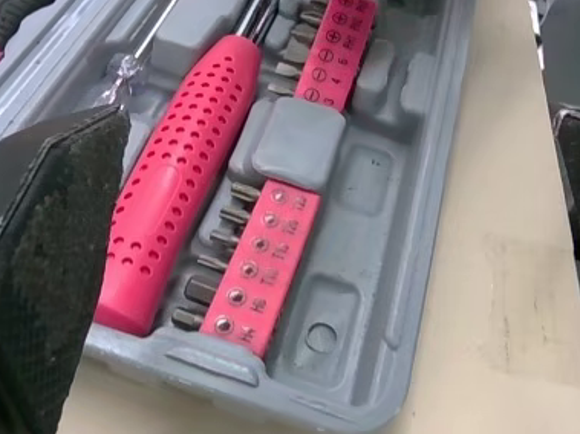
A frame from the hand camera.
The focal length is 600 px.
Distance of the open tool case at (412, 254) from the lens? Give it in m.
0.162 metres

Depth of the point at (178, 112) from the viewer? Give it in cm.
18.1 centimetres

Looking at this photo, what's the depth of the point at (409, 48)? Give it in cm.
21.7 centimetres

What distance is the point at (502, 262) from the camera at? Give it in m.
0.176 metres

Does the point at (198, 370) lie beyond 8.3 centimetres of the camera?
yes

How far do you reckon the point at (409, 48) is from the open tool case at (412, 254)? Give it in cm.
9.2 centimetres

